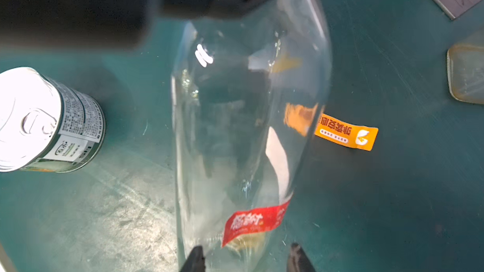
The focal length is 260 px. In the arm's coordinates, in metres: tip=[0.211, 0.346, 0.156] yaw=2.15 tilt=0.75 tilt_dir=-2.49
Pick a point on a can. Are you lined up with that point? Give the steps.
Can: pixel (34, 124)
Where the gripper would land if lowered straight down: (251, 224)
Error right in the image ≈ -0.174 m
Error up in the image ≈ 0.072 m
Image right, in the arm's axes = (cos(yaw), sin(yaw)) = (cos(2.15), sin(2.15)) = (-0.547, 0.837)
Image up, in the arm's axes = (-sin(yaw), cos(yaw)) = (-0.837, -0.547)
Move = error right * image right + error up * image up = -0.174 * (-0.547, 0.837) + 0.072 * (-0.837, -0.547) = (0.035, -0.185) m
New position = tip + move = (0.211, 0.346) + (0.035, -0.185) = (0.246, 0.161) m
Distance to move = sqrt(0.035^2 + (-0.185)^2) = 0.188 m
Lined up (within 0.02 m)? 0.188 >= 0.02, so no
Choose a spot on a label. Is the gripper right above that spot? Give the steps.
Label: pixel (341, 133)
Where the gripper would land if lowered straight down: (251, 224)
Error right in the image ≈ 0.086 m
Error up in the image ≈ 0.078 m
Image right, in the arm's axes = (cos(yaw), sin(yaw)) = (cos(2.15), sin(2.15)) = (-0.547, 0.837)
Image up, in the arm's axes = (-sin(yaw), cos(yaw)) = (-0.837, -0.547)
Move = error right * image right + error up * image up = 0.086 * (-0.547, 0.837) + 0.078 * (-0.837, -0.547) = (-0.112, 0.029) m
New position = tip + move = (0.211, 0.346) + (-0.112, 0.029) = (0.099, 0.375) m
Distance to move = sqrt((-0.112)^2 + 0.029^2) = 0.116 m
Lined up (within 0.02 m)? 0.116 >= 0.02, so no
